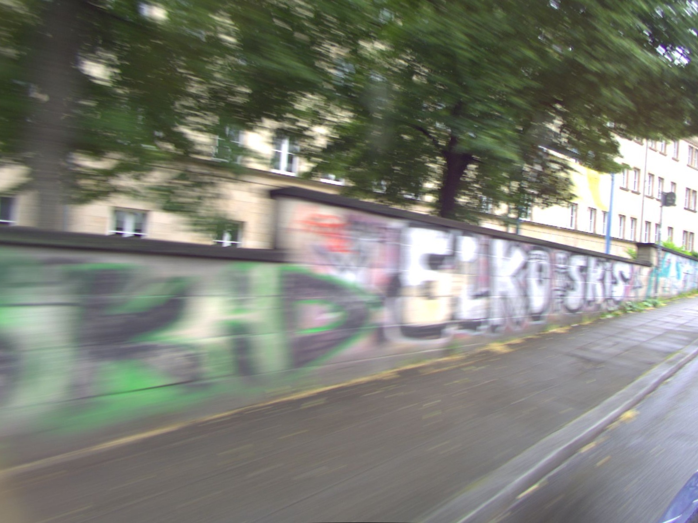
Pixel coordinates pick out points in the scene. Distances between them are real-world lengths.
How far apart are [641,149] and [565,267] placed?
108ft

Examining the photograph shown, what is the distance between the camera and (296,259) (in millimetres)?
3881

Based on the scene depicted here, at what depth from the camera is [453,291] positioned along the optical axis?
5523mm

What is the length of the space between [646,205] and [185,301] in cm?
3997

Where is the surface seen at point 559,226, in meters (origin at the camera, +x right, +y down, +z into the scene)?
(13.82, -2.18, 27.87)

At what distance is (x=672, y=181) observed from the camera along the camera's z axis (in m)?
36.4

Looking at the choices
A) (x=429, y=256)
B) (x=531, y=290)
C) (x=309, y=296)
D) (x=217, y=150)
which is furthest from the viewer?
(x=531, y=290)

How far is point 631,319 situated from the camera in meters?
9.19

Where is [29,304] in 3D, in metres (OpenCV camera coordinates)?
(-1.87, 0.24, 2.60)

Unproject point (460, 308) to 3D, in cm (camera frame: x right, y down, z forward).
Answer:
(148, 60, 567)

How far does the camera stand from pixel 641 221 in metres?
33.9

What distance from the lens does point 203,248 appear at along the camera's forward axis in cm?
326

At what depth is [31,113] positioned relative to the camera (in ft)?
12.0

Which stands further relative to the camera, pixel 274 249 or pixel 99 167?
pixel 99 167

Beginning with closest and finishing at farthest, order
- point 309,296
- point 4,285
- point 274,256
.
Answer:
point 4,285 → point 274,256 → point 309,296

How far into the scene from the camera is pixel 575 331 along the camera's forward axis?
7.46 m

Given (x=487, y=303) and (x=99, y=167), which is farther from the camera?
(x=99, y=167)

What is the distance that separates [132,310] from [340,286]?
1.87 m

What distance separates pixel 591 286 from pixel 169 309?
8.52m

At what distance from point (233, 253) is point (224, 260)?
0.30 ft

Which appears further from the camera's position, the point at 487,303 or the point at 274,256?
the point at 487,303

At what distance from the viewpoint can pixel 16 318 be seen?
8.52ft

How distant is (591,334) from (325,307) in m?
5.47
